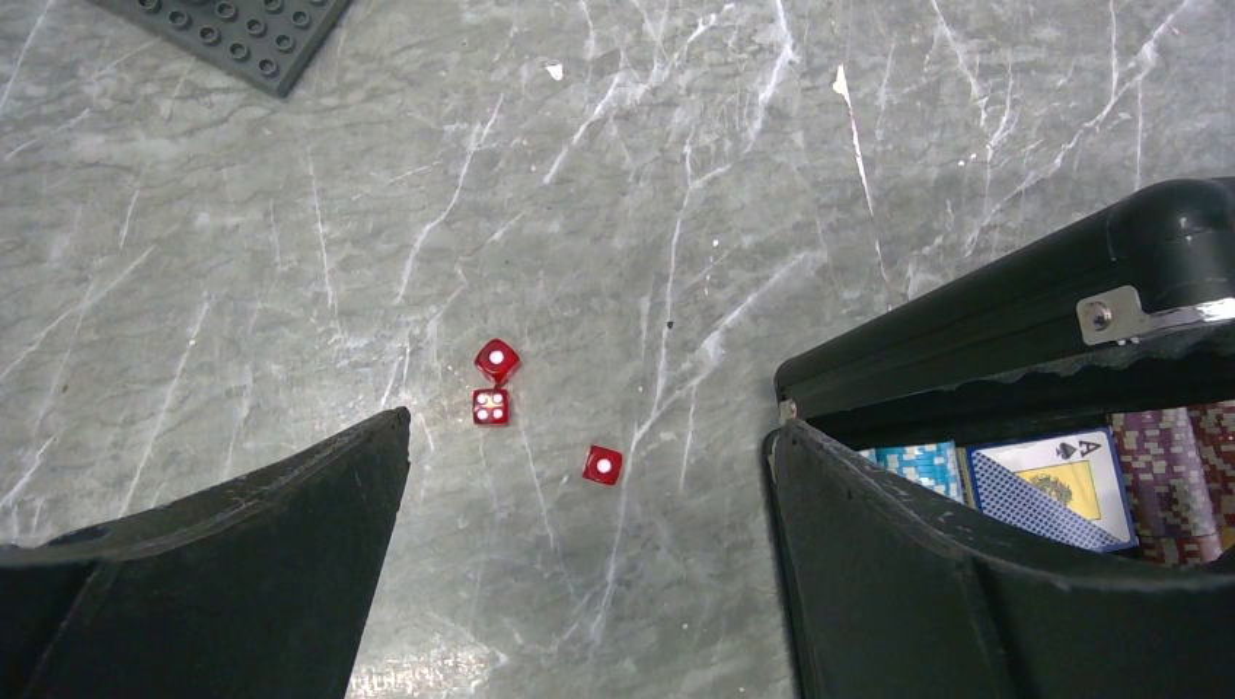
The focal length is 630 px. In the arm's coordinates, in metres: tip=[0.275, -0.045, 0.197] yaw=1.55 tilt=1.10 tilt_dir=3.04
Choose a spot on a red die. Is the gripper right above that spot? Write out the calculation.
Red die: pixel (602, 469)
Spot straight below the gripper: (549, 457)
Error right in the image ≈ 0.025 m
Error up in the image ≈ -0.005 m
Image right, in the arm's axes = (cos(yaw), sin(yaw)) = (cos(1.55), sin(1.55)) = (0.021, 1.000)
Image up, in the arm's axes = (-sin(yaw), cos(yaw)) = (-1.000, 0.021)
Move = error right * image right + error up * image up = 0.025 * (0.021, 1.000) + (-0.005) * (-1.000, 0.021) = (0.006, 0.025) m
Goal = tip + move = (0.275, -0.045) + (0.006, 0.025) = (0.281, -0.020) m
Distance to move = sqrt(0.006^2 + 0.025^2) = 0.026 m
Lined up (within 0.02 m)? 0.026 >= 0.02, so no
